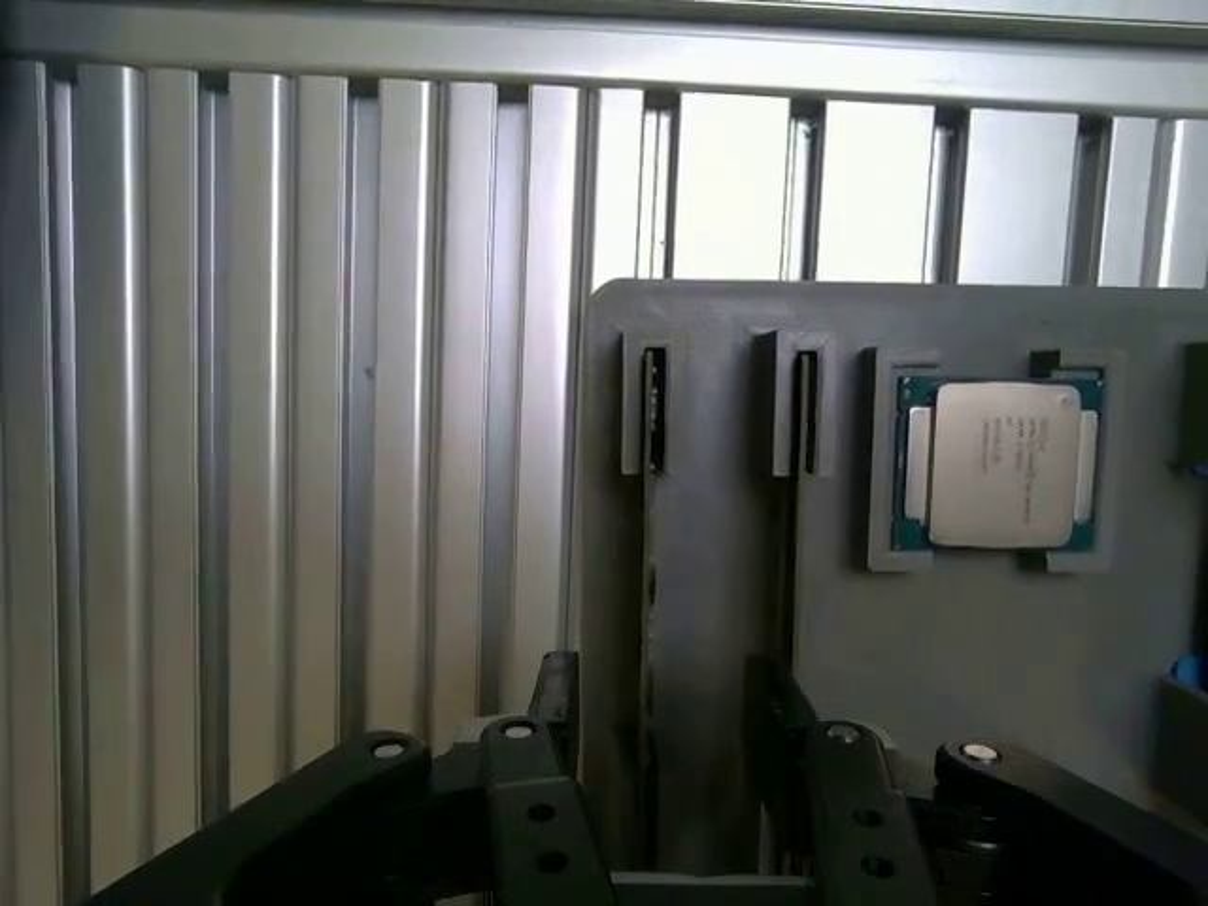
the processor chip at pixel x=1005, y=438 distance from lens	186 millimeters.
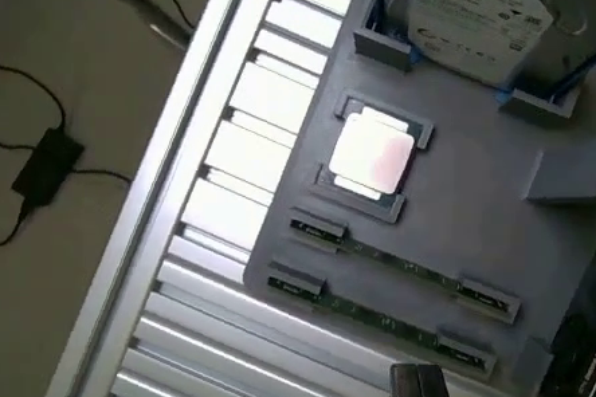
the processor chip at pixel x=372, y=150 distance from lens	309 millimeters.
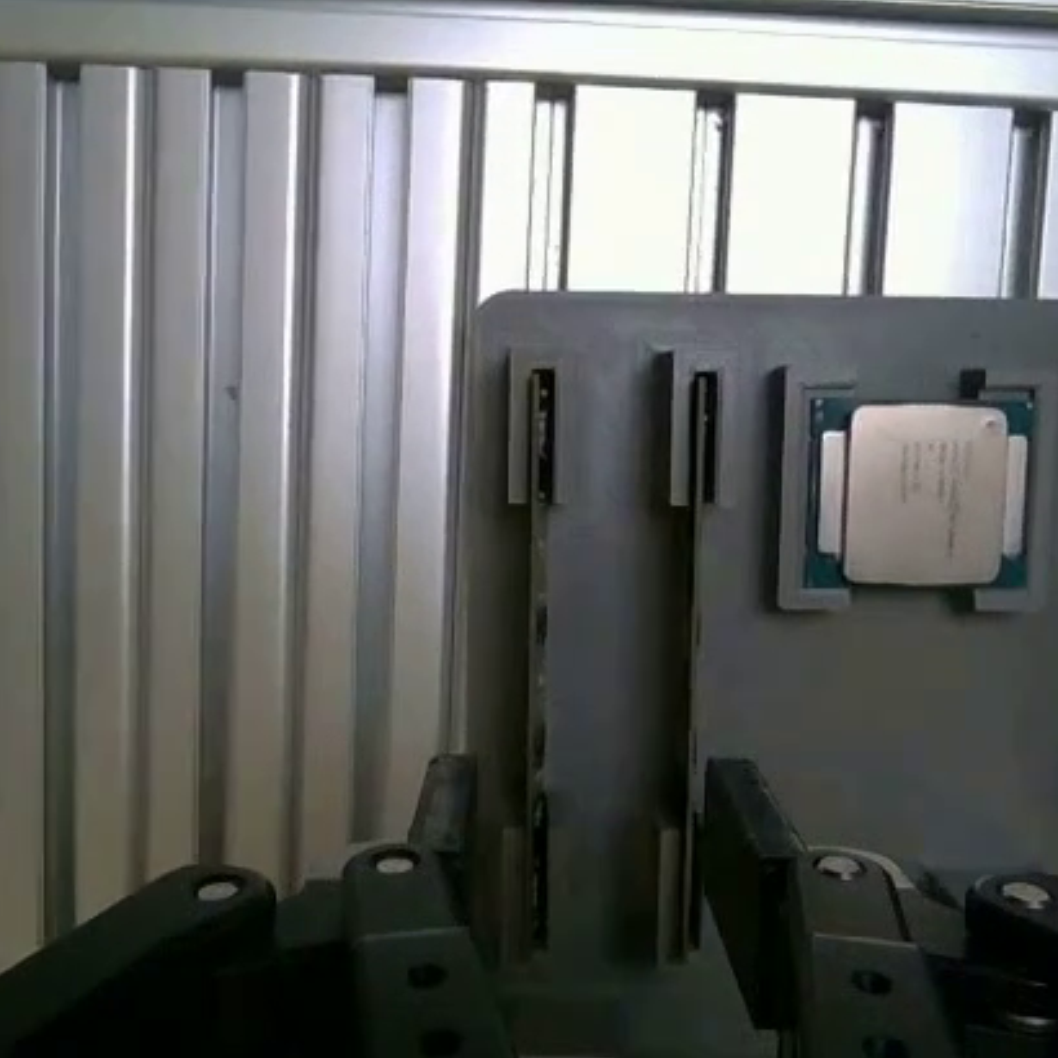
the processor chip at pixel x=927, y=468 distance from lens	235 millimeters.
